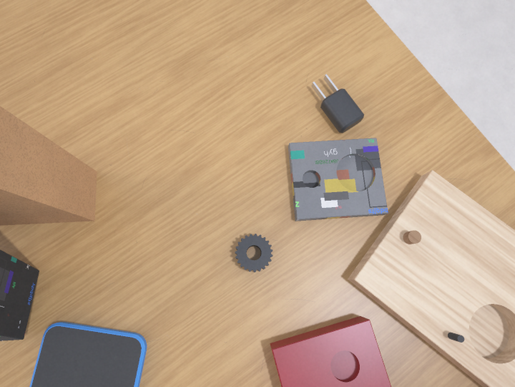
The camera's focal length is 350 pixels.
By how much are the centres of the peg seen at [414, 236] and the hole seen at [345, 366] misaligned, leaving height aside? 10 cm
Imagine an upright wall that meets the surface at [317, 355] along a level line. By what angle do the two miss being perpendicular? 0°
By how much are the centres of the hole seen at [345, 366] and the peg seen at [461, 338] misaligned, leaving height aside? 8 cm
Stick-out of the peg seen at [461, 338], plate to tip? 1 cm
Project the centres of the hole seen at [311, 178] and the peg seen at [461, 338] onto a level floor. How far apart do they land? 15 cm
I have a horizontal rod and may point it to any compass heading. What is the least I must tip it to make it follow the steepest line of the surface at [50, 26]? 0°
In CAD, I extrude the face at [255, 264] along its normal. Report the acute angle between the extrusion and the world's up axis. 0°
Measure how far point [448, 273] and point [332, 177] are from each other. 11 cm
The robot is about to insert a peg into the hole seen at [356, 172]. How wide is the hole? 3 cm
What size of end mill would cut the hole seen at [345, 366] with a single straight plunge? 2 cm
